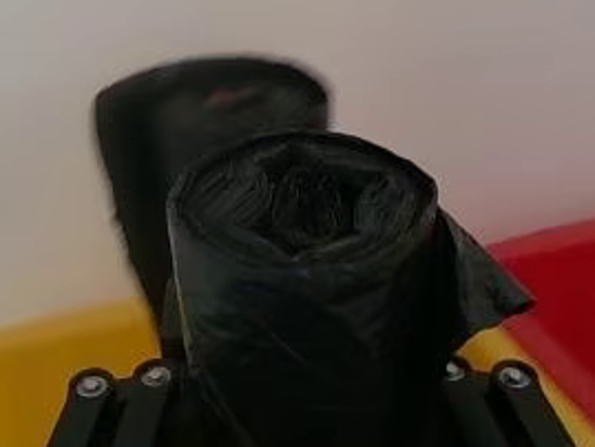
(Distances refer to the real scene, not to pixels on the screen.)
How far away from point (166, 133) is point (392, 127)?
0.503 ft

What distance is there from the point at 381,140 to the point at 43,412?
0.16 metres

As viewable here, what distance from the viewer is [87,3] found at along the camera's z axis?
10.86 inches

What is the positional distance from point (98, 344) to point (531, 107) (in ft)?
0.65

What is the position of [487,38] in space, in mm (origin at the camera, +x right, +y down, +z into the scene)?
(74, -72, 337)

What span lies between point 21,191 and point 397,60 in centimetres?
14.5

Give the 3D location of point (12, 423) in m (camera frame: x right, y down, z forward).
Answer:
(-0.100, 0.070, 0.304)

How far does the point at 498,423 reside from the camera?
0.15 m

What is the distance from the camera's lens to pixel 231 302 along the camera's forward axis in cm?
12.4

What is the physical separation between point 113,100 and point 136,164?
0.02 m

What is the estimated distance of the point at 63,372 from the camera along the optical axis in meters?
0.31

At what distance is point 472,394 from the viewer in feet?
0.50

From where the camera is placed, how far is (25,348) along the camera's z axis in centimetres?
30.0

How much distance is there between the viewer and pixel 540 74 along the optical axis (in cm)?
35.3

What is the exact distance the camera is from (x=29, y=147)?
11.45 inches

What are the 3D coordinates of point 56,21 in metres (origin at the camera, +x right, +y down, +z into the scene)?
(-0.077, -0.065, 0.275)

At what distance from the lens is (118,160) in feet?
0.68
